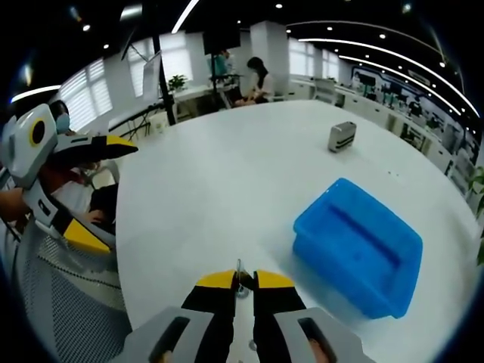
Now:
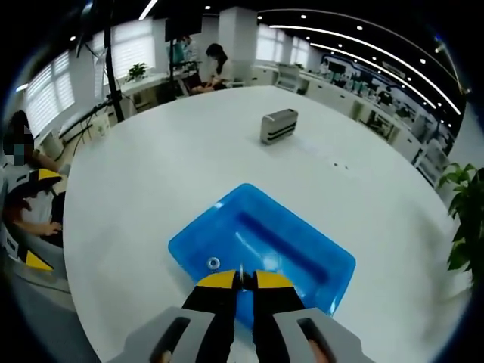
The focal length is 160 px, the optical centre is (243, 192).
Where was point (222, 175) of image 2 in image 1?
[306, 176]
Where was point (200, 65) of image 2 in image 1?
[240, 78]
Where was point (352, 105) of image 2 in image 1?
[387, 119]
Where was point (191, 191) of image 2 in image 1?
[281, 188]
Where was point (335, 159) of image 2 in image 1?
[388, 168]
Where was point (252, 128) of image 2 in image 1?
[316, 137]
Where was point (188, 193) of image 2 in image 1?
[279, 190]
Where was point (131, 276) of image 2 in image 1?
[223, 270]
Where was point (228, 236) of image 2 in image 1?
[325, 227]
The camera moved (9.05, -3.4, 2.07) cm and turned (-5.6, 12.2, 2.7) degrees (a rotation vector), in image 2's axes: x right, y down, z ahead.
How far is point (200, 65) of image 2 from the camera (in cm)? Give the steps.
Match in image 1: (240, 78)
Lens distortion: too large to triangulate
Depth ≈ 159.1 cm
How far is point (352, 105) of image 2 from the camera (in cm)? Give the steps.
Match in image 1: (387, 119)
Lens distortion: too large to triangulate
Depth ≈ 160.5 cm
